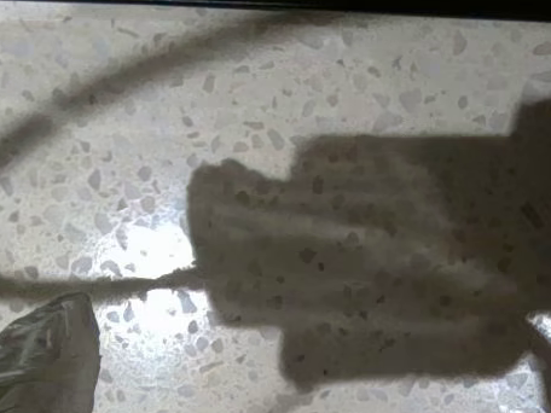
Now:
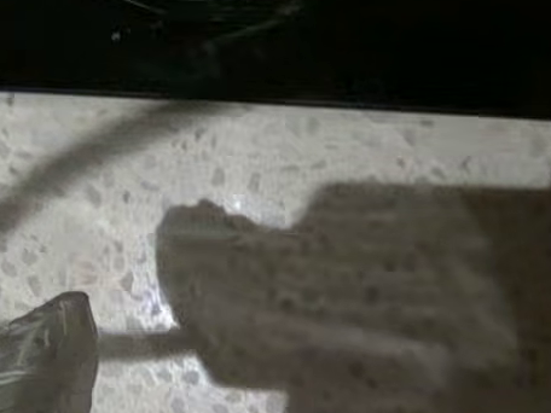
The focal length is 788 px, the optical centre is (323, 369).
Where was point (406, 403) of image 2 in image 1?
[352, 285]
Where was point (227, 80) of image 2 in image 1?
out of view
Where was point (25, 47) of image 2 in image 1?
out of view
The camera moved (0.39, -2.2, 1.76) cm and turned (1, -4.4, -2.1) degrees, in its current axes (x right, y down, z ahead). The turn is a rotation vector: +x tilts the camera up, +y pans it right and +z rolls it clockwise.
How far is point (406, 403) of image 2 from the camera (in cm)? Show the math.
Same point in image 1: (352, 285)
Lens distortion: small
Without the rotation = (352, 285) rotated by (-1, 4.4, 2.1) degrees = (416, 301)
Disparity in y = 301 − 403 = -102 px
Pixels from centre = 301 − 369 = -68 px
Depth = (focal length × move down − pixels from centre × move ahead) / disparity = (788 × (-2.2) − (-68) × 1.76) / (-102) = (-1733.6 − (-119.68)) / (-102) = -1613.92 / (-102) = 15.8 cm
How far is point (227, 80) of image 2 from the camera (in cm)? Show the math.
Same point in image 1: out of view, so can't triangulate
Depth ≈ 13.4 cm
